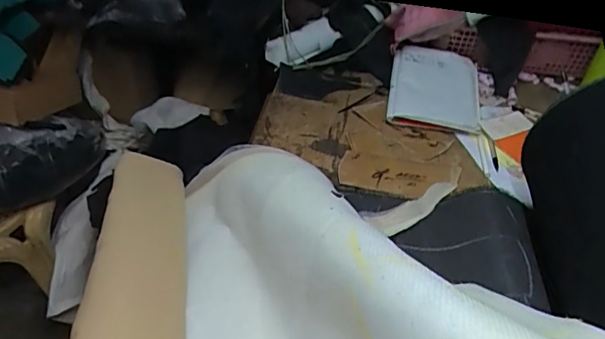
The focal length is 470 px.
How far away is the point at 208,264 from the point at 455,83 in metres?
0.516

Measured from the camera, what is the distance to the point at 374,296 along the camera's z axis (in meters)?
0.376

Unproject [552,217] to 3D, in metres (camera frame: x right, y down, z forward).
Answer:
(0.332, 0.064, 0.622)

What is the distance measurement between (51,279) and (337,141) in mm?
792

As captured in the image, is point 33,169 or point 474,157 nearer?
point 474,157

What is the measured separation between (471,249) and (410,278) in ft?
0.683

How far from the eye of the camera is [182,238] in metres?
0.594

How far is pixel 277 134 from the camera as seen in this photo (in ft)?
2.388

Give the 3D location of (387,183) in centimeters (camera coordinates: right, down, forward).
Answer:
(11.9, 2.0, 65.2)

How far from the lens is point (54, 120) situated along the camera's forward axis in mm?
1062

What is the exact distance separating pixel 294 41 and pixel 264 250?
48.5cm

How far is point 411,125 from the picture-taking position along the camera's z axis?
0.742m

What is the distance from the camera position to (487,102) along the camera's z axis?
2.611ft

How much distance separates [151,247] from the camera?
58.1 centimetres

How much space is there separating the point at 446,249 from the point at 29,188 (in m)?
0.889

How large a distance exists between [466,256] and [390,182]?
0.511 ft

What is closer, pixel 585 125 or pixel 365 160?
pixel 585 125

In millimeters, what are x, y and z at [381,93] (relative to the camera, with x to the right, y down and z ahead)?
(135, -130, 801)

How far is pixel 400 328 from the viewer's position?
356 mm

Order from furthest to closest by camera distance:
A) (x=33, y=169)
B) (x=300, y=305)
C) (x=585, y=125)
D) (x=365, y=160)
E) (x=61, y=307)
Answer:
(x=61, y=307), (x=33, y=169), (x=365, y=160), (x=585, y=125), (x=300, y=305)

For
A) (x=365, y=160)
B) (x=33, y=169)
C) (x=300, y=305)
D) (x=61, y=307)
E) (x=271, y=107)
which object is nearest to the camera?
(x=300, y=305)

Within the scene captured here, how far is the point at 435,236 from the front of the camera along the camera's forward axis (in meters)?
0.571

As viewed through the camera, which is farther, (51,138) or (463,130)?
(51,138)
